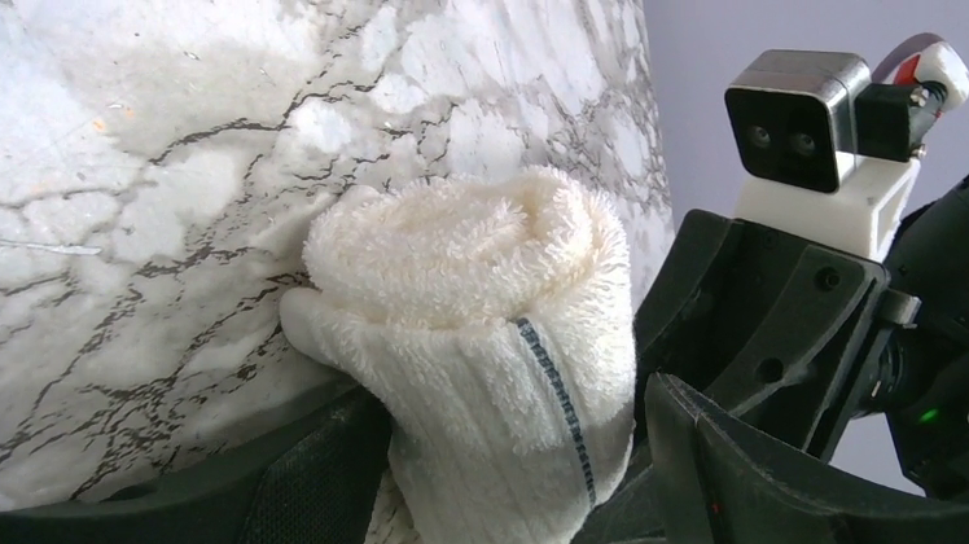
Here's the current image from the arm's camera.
- I want to know how far the white towel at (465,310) is from the camera. Tell me briefly.
- Estimated at 11.2 cm.
